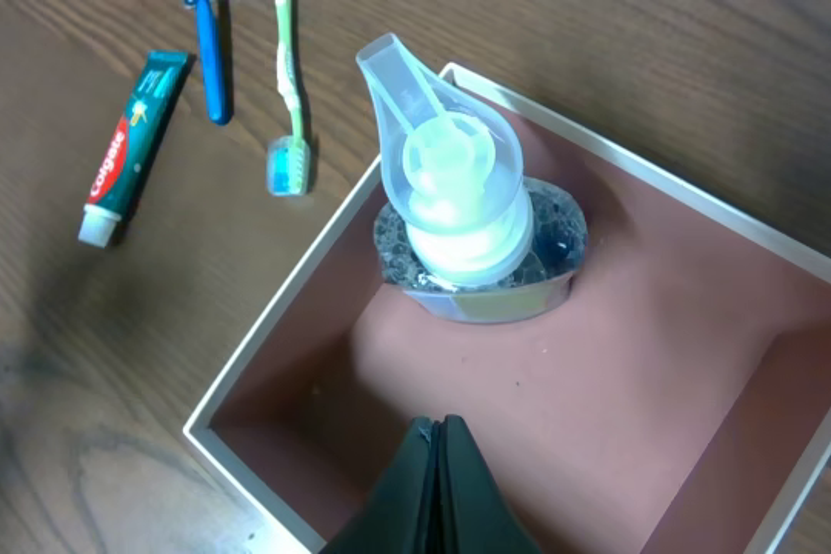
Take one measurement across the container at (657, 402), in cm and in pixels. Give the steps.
True size ~ 19.6 cm
Opposite edges: (296, 268), (785, 529)
Size in pixels = sqrt((785 - 296)**2 + (529 - 268)**2) = 554 px
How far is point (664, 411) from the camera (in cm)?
24.8
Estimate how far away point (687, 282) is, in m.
0.258
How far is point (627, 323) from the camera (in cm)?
26.1
